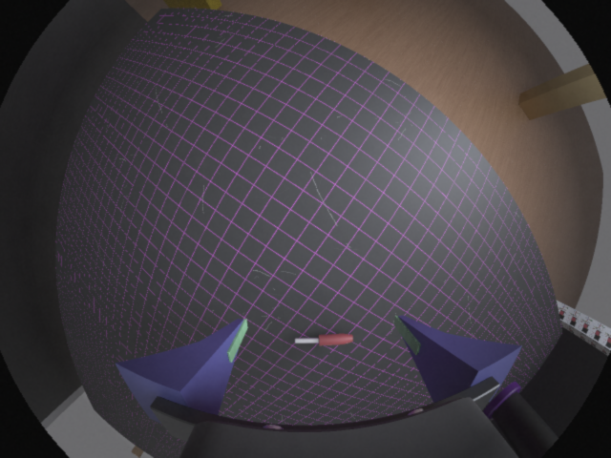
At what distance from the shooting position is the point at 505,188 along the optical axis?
0.394ft

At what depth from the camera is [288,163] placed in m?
0.126

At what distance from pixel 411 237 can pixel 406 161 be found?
52mm

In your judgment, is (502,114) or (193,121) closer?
(193,121)

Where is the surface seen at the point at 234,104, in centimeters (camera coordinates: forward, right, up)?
(12.1, -5.1, 8.9)

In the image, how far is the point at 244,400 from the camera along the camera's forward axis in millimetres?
155

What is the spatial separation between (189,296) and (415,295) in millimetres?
178

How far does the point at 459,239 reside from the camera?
0.128 meters

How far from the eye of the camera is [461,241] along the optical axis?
0.420ft

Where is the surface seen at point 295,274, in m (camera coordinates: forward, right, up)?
(0.135, -0.007, -0.030)

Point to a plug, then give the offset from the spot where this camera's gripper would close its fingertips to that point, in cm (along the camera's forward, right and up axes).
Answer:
[327, 340], offset (3.1, 0.7, -2.9)

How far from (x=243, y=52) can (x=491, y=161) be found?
1.411 metres

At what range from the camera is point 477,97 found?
0.781m

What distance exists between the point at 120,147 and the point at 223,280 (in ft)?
0.539

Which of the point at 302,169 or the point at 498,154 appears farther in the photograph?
the point at 498,154

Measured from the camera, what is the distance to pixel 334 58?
11.4 cm

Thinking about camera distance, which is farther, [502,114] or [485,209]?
[502,114]

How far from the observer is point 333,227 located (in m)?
0.130
